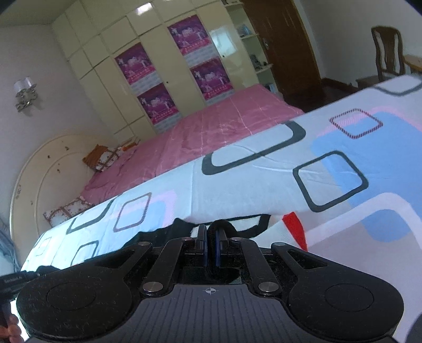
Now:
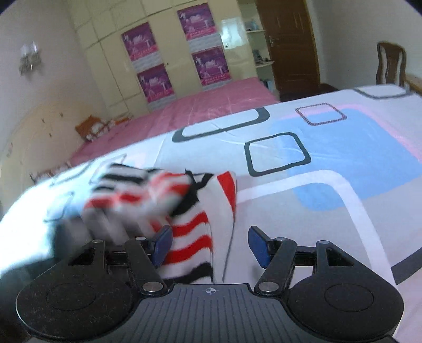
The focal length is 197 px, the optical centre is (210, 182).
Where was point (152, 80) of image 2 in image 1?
[154, 101]
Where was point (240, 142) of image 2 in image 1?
[286, 169]
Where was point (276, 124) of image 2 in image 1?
[317, 142]
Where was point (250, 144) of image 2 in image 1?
[299, 170]
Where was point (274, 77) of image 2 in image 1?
[275, 80]
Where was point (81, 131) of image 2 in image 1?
[89, 162]
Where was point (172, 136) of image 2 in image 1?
[201, 167]
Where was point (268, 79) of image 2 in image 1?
[270, 82]
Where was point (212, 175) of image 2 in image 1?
[270, 215]
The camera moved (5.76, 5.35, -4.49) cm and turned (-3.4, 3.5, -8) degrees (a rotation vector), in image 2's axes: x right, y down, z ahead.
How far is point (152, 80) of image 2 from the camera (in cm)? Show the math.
Match in image 1: (154, 101)
Lens distortion: too large to triangulate
Depth by eye ≈ 214.2 cm
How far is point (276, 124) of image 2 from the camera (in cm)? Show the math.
Match in image 1: (317, 142)
Lens distortion: too large to triangulate
Depth by eye ≈ 39.8 cm
